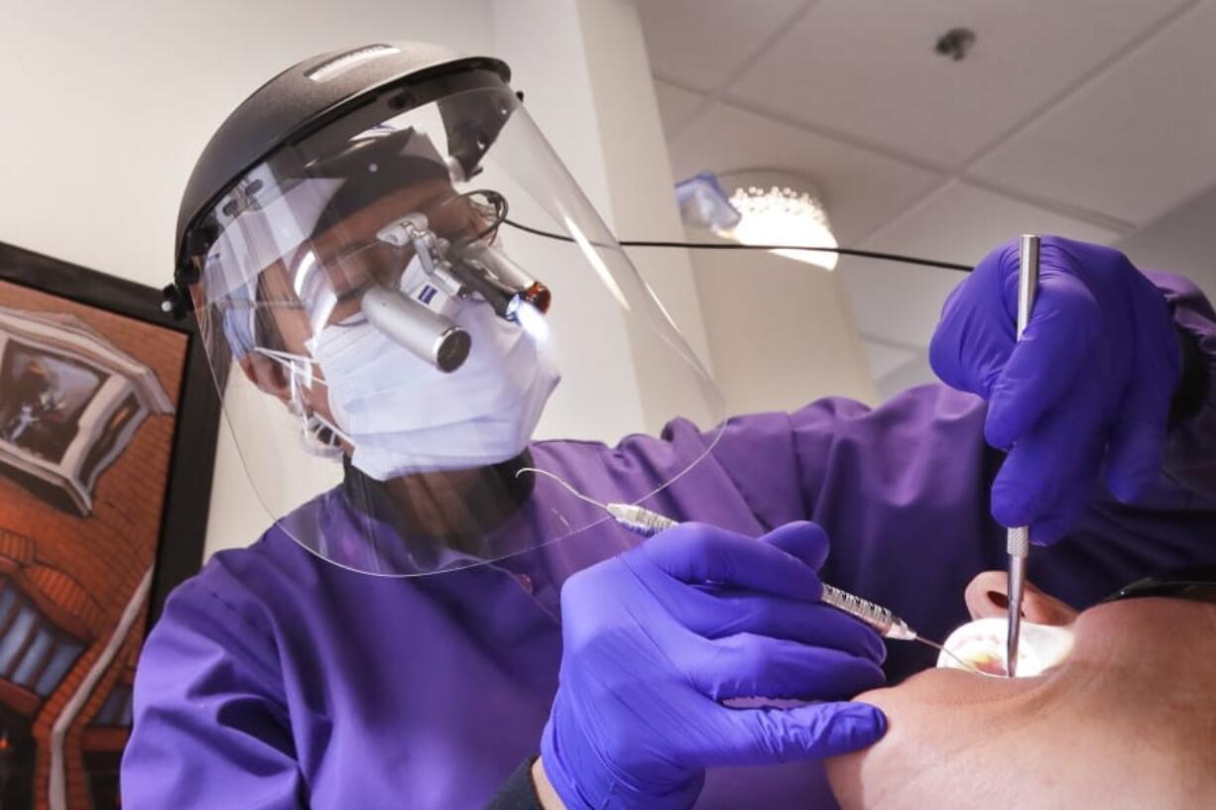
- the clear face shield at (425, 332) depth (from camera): 58.9 centimetres
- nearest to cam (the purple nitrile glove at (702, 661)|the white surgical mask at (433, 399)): the purple nitrile glove
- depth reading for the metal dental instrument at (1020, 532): 54.6 centimetres
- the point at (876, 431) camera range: 70.7 centimetres
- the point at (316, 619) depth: 64.1 centimetres
